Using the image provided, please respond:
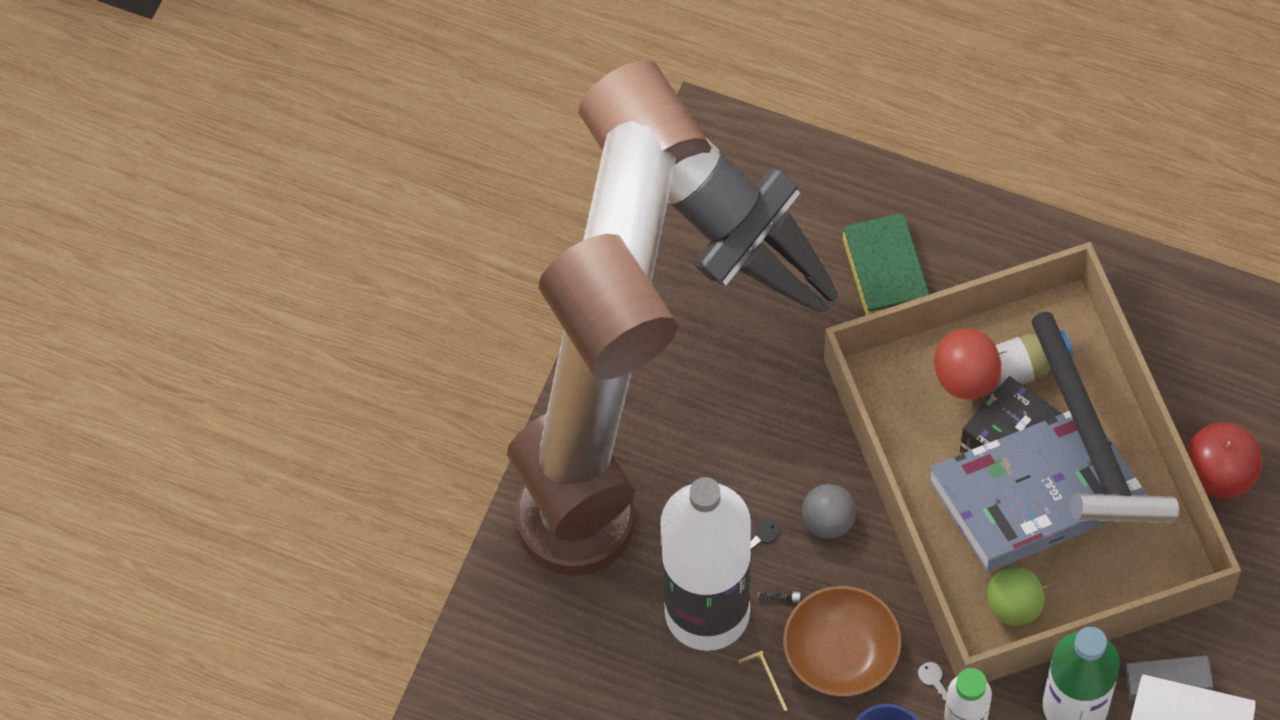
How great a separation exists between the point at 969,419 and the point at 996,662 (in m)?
0.297

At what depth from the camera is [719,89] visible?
16.664 ft

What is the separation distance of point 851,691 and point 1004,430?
0.320m

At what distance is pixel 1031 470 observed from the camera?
146.10 inches

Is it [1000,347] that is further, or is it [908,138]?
[908,138]

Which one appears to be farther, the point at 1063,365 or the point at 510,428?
the point at 510,428

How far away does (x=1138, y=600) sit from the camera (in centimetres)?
365.5

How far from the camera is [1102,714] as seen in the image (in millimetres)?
3627

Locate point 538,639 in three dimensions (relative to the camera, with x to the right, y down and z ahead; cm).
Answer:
(-10.5, 28.9, 373.3)

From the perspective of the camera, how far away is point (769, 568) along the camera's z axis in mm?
3761

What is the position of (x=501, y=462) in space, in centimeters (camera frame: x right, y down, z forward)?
(-18.6, 13.7, 484.1)

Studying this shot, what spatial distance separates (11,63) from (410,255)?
65.6 cm

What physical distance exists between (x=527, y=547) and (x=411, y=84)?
147.7cm

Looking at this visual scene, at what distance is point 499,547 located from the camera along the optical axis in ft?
12.396

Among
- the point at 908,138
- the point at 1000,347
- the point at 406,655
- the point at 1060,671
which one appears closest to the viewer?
the point at 1060,671

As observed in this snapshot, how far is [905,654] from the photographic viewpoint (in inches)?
146.30

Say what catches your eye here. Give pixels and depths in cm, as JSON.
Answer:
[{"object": "sponge", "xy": [884, 262], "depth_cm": 387.9}, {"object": "bowl", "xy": [842, 641], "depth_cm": 372.0}]

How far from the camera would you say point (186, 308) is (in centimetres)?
495.1
